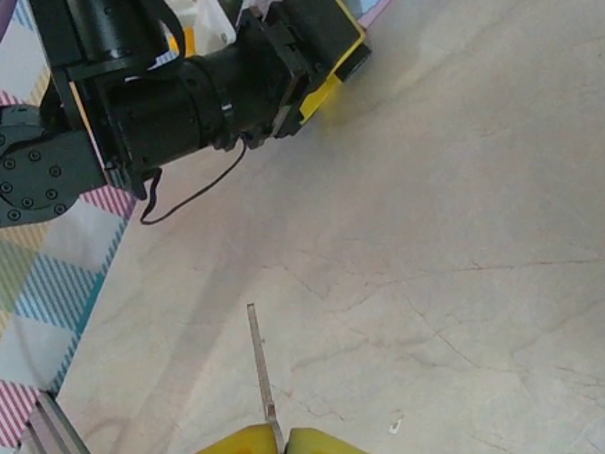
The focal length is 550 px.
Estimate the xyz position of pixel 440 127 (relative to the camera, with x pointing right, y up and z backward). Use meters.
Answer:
(0.084, 0.061, -0.343)

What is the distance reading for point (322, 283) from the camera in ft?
1.205

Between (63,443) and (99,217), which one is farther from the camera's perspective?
(99,217)

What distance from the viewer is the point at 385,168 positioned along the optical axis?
36.7 cm

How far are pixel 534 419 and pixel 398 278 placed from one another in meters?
0.111

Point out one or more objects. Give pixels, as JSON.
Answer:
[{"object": "key", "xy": [261, 370]}]

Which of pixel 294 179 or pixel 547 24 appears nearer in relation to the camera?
pixel 547 24

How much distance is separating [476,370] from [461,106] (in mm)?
160

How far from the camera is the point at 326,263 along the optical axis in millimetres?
373

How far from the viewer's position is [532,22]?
0.322 metres

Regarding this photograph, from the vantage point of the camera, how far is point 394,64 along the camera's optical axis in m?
0.404

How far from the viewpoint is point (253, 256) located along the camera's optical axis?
0.446 m

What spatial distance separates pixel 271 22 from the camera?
0.374 metres

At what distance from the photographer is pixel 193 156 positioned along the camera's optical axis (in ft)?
2.042

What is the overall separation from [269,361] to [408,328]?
11.9 cm

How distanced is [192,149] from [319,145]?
4.87 inches

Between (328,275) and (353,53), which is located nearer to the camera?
(328,275)

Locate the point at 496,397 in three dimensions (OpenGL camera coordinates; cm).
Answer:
(8.8, -7.8, -24.8)
